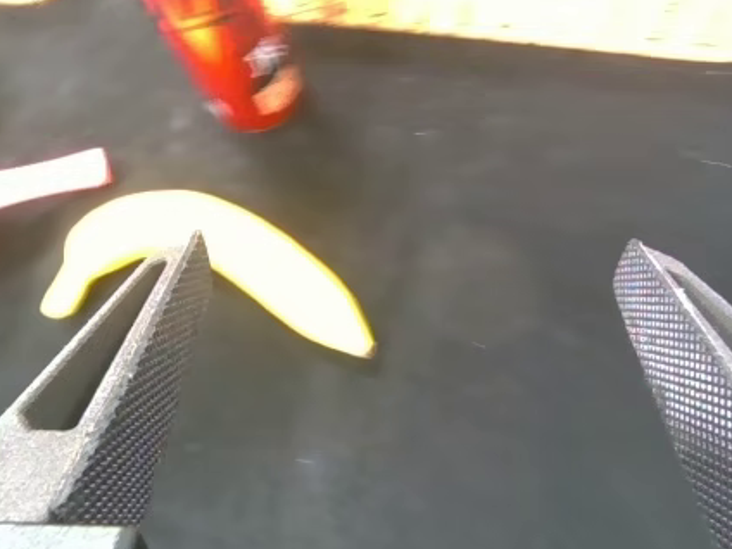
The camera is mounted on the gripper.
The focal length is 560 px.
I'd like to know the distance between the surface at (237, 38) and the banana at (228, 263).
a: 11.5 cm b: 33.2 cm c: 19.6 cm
a
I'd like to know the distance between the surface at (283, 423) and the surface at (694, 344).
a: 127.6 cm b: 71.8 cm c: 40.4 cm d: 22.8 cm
d
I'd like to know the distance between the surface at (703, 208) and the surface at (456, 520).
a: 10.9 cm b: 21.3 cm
b
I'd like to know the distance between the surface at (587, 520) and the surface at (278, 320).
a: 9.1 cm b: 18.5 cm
b
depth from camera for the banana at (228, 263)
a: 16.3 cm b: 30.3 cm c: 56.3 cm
b
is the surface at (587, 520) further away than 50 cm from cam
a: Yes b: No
b
